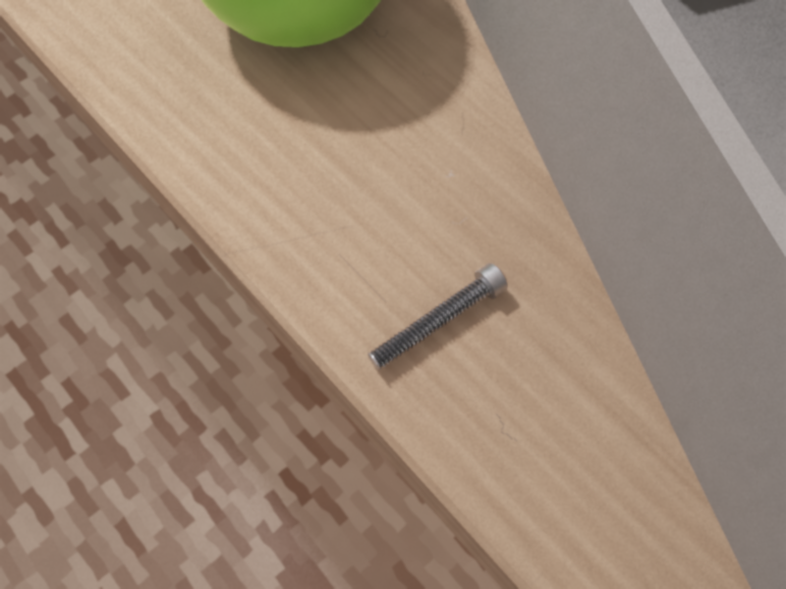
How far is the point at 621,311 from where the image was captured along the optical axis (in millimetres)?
201

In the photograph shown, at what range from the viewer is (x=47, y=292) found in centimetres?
98.1

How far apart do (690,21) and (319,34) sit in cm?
12.7

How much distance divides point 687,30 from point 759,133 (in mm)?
45

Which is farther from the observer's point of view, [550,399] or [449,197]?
[449,197]

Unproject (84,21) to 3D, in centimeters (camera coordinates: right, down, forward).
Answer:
(-10.8, -9.6, 25.0)

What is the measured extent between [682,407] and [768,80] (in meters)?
0.121

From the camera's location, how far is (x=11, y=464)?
0.886m

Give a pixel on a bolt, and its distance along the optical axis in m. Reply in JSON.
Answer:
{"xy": [441, 314], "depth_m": 0.197}

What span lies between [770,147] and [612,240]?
2.85 inches

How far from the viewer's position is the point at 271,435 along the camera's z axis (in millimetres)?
898

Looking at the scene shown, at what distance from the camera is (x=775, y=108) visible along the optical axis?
0.229 m

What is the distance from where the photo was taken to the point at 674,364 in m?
0.179

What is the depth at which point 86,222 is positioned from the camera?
40.36 inches

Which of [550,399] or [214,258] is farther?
[214,258]

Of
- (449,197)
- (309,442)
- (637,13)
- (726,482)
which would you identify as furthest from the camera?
(309,442)

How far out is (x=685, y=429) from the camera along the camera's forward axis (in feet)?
0.602

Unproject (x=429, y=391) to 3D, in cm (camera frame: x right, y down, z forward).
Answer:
(1.0, 2.6, 19.5)
